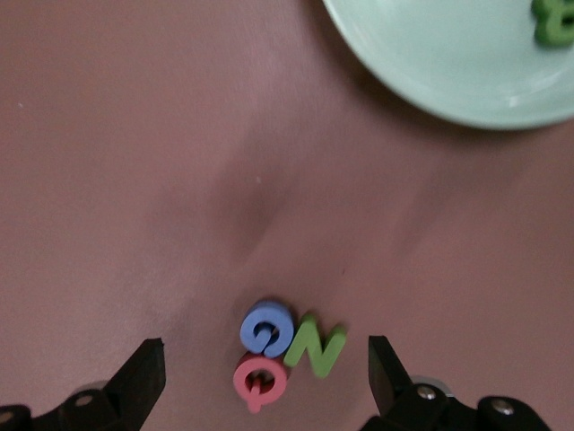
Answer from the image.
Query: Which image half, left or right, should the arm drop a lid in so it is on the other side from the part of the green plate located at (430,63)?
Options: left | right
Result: left
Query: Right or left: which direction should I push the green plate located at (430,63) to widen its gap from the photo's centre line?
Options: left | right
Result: right
